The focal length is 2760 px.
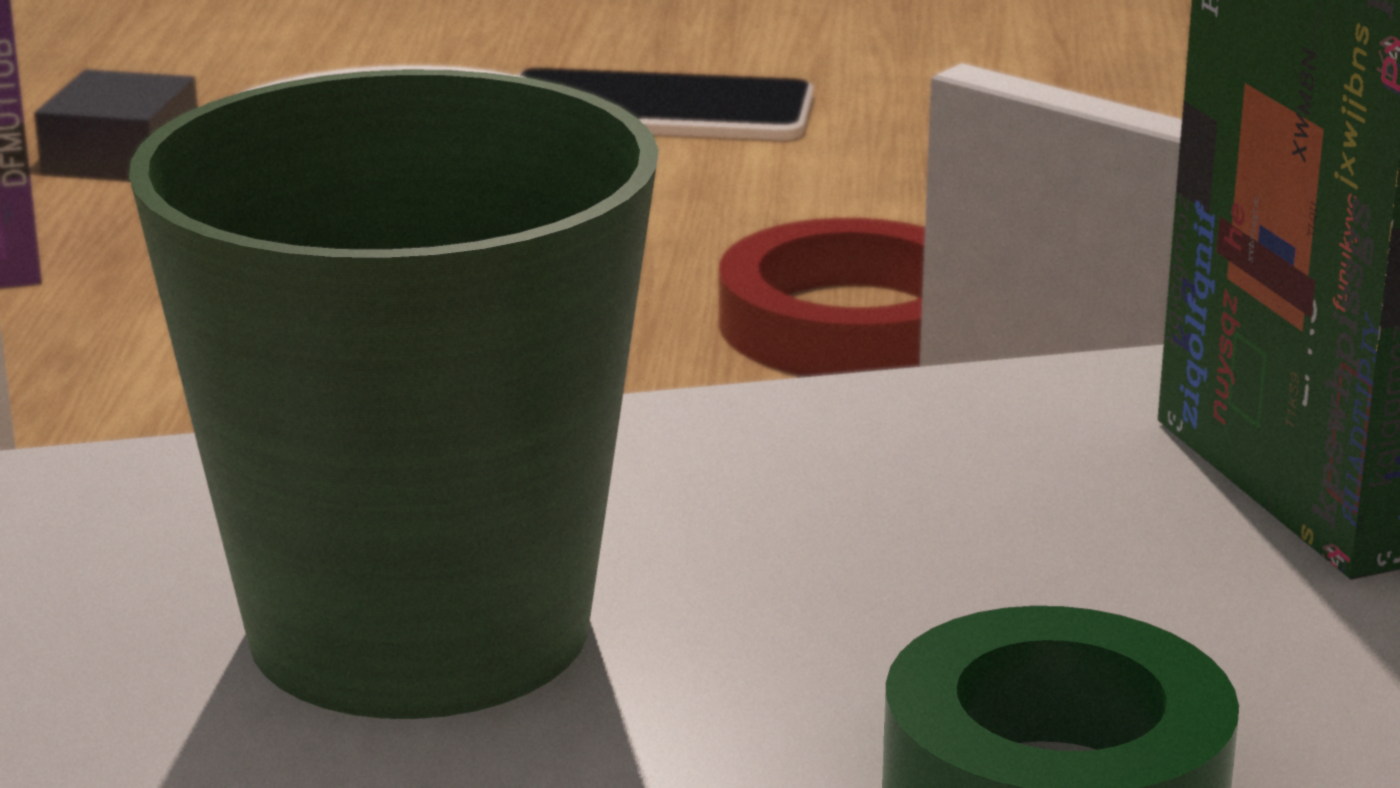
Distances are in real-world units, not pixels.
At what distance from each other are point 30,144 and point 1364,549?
0.922 meters

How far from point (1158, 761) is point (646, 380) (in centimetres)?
66.4

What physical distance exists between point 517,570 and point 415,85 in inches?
3.55

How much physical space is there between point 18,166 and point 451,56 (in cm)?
33.4

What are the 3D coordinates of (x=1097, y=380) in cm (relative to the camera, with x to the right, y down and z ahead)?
(8.2, -0.3, 56.8)

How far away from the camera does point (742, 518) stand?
514mm

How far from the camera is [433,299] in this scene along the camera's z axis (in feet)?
1.336

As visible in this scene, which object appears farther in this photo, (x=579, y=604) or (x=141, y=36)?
(x=141, y=36)

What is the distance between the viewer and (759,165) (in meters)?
1.268

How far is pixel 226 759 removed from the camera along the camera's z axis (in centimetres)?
44.1

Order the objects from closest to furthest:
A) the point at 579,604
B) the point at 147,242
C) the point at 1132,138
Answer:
the point at 147,242 → the point at 579,604 → the point at 1132,138

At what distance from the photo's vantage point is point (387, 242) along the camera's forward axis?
1.585 ft

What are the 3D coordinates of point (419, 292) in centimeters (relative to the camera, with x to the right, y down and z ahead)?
(-4.1, -1.5, 40.6)

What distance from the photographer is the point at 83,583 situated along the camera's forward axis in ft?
1.613

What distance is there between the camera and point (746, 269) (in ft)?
3.601

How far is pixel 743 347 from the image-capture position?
1080mm

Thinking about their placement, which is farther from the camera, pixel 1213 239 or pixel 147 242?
pixel 1213 239

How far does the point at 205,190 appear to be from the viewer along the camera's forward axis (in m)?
0.459

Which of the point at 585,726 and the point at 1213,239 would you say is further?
the point at 1213,239

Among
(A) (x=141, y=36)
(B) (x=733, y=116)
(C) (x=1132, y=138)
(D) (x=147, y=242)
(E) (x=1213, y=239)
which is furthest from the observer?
(A) (x=141, y=36)

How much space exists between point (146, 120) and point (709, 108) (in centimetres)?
26.5

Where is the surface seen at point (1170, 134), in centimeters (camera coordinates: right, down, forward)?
(11.9, -6.6, 69.8)

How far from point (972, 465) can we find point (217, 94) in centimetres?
88.6
